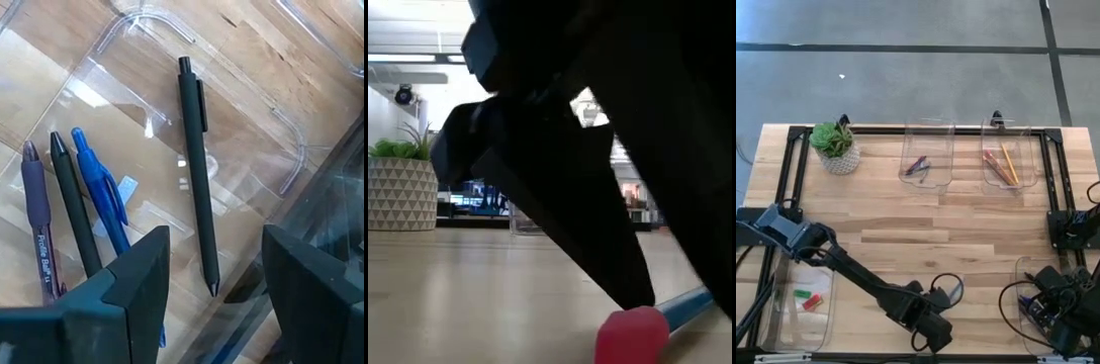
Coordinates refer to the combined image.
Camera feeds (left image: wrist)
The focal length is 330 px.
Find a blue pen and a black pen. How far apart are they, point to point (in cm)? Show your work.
Blue pen: at (97, 192), depth ≈ 18.4 cm
Black pen: at (196, 173), depth ≈ 19.7 cm
Offset in the image plane ≈ 5.7 cm
Depth offset = 19.7 − 18.4 = 1.3 cm
Total distance = √(offset in the image plane² + depth offset²) = √(5.7² + 1.3²) = 5.8 cm
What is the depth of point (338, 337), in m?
0.063
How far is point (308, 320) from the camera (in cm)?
7.5
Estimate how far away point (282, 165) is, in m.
0.217
